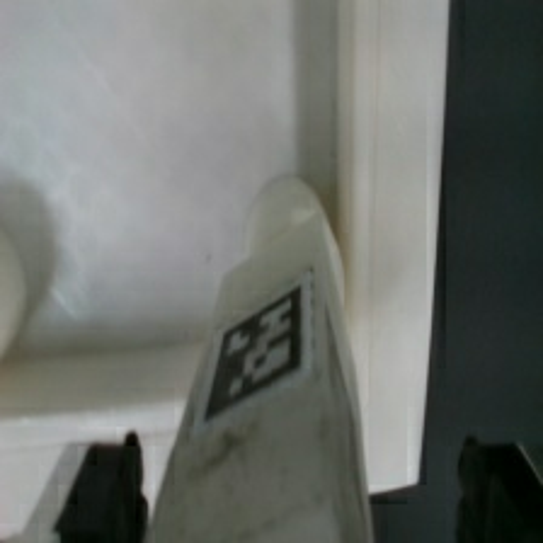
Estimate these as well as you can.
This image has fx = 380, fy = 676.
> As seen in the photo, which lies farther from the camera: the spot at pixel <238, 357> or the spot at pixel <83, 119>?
spot at pixel <83, 119>
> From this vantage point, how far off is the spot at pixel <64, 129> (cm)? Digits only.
13.4
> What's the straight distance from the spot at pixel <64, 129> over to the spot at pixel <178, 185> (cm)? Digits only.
4.0
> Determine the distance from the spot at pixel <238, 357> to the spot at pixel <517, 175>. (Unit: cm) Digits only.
12.7
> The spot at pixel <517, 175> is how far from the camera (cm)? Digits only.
15.1
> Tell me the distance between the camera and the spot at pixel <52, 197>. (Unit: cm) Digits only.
13.9
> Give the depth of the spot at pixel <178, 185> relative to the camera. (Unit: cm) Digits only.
14.1
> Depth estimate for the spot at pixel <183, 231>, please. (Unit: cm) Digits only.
14.4
